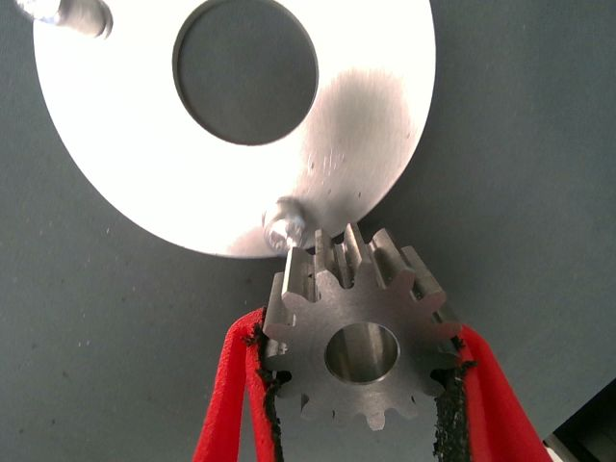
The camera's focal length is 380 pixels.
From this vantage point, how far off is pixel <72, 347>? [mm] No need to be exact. 158 mm.
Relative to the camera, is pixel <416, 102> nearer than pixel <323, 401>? No.
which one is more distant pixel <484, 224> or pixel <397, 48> Pixel <484, 224>.
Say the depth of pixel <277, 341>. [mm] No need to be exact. 76 mm.
